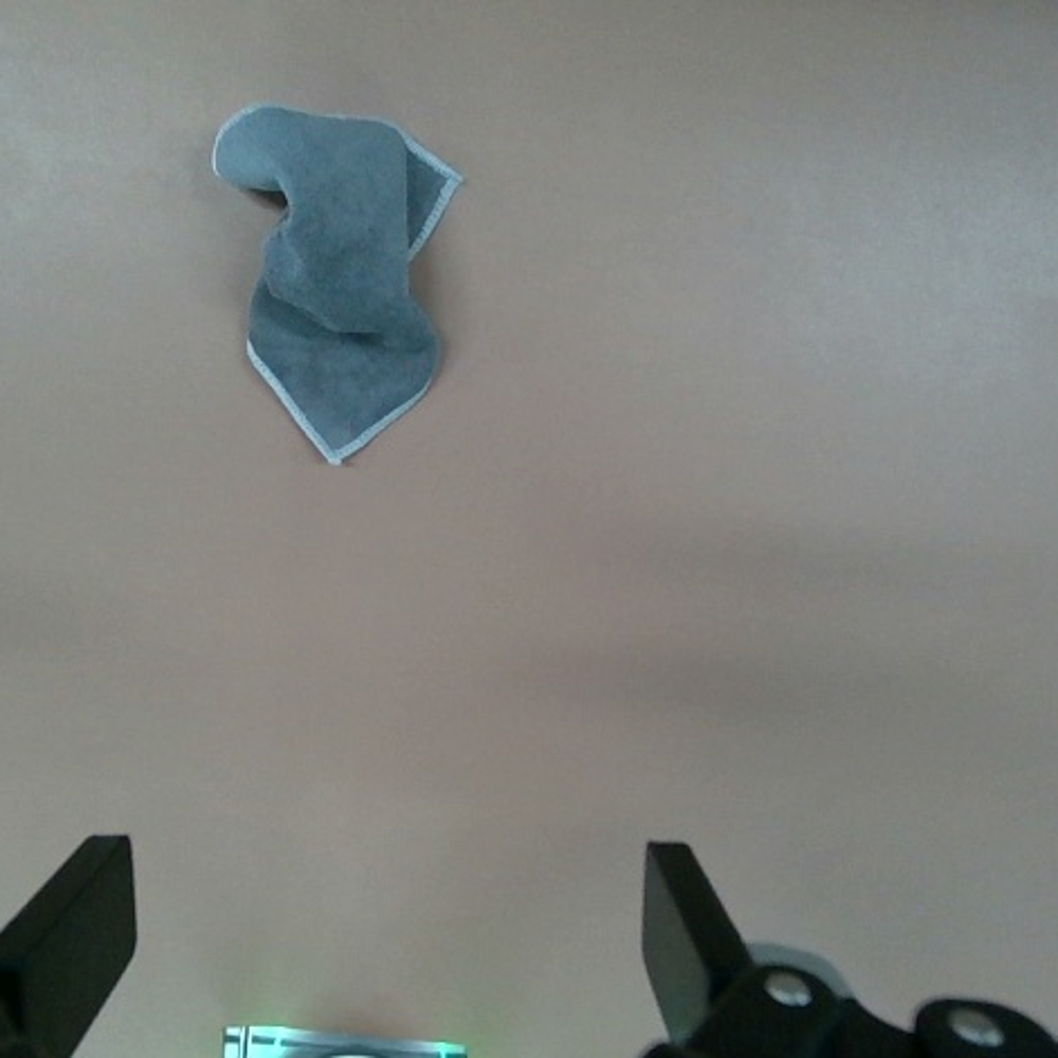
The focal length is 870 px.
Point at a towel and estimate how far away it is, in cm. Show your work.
Location: (342, 338)
Opposite edges: (304, 433), (341, 118)
Span in pixels = sqrt((341 - 304)^2 + (433 - 118)^2) = 317 px
Physical span ≈ 18.8 cm
Depth = focal length * physical span / span in pixels = 870 * 18.8 / 317 = 51.6 cm
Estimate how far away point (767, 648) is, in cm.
60.9
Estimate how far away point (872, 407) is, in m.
0.570
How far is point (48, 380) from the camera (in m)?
0.556
